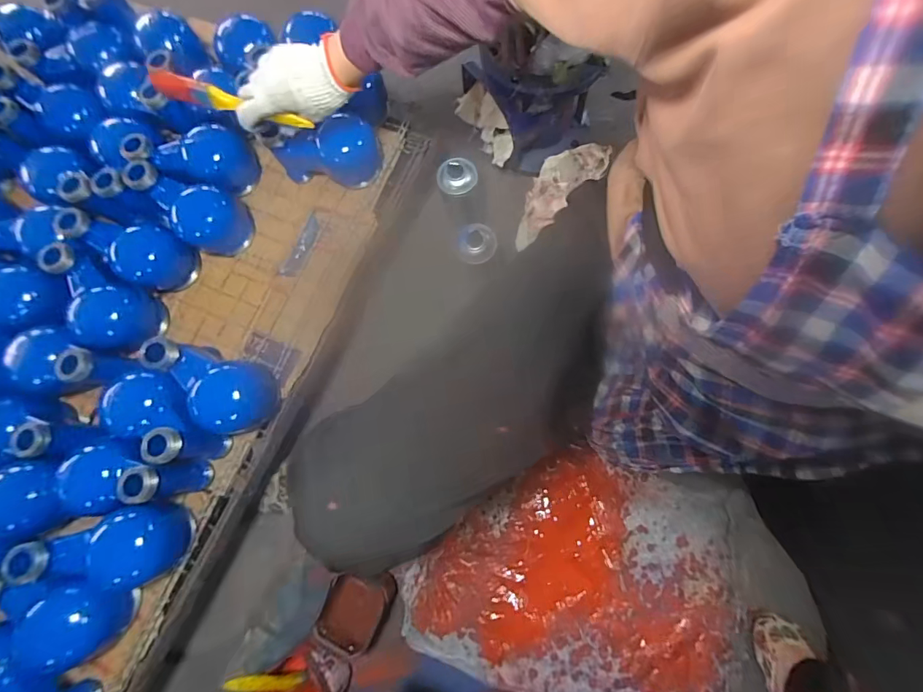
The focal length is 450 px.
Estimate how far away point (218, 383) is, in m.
0.55
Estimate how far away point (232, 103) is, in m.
0.52
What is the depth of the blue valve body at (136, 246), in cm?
65.2
